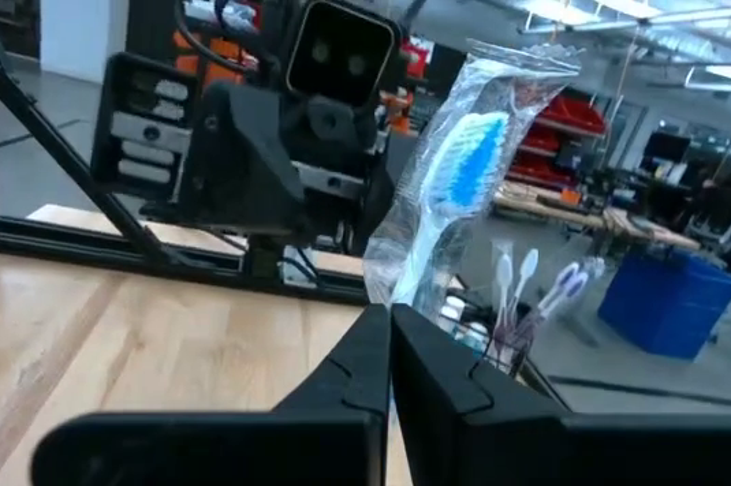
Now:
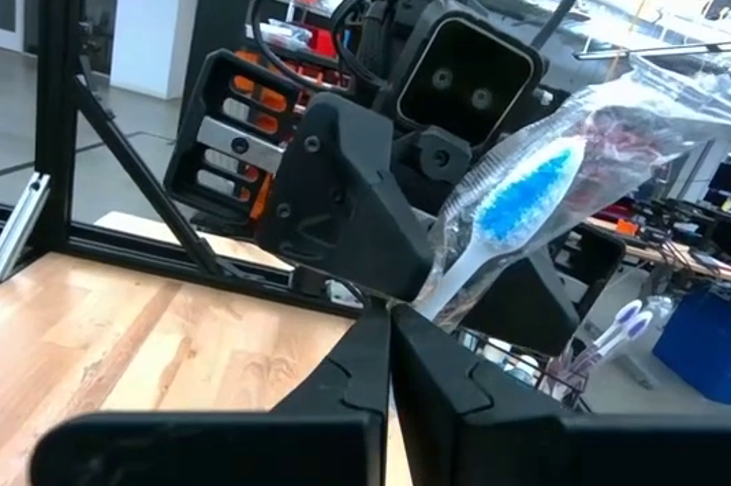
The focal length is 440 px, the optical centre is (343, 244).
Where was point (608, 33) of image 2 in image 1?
[547, 8]
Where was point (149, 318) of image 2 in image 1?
[92, 313]
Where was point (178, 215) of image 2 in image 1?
[117, 204]
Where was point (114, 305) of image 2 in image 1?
[52, 302]
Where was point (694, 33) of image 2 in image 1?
[626, 8]
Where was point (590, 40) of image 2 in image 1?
[532, 15]
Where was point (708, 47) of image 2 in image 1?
[639, 21]
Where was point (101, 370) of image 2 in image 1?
[41, 370]
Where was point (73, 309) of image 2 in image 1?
[5, 309]
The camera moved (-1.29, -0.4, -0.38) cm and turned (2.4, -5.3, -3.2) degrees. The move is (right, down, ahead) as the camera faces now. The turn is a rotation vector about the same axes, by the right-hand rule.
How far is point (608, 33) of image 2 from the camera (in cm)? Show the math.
In image 1: (547, 8)
Lens distortion: small
Without the rotation = (547, 8) rotated by (-2.4, 5.3, 3.2) degrees = (607, 33)
Shift in x = 607 - 608 = -1 px, too small to triangulate
Depth by eye: about 457.2 cm
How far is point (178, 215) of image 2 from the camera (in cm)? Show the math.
In image 1: (117, 204)
Lens distortion: small
Without the rotation = (117, 204) rotated by (-2.4, 5.3, 3.2) degrees = (169, 213)
Shift in x = 169 - 178 = -9 px, too small to triangulate
Depth by eye: about 59.6 cm
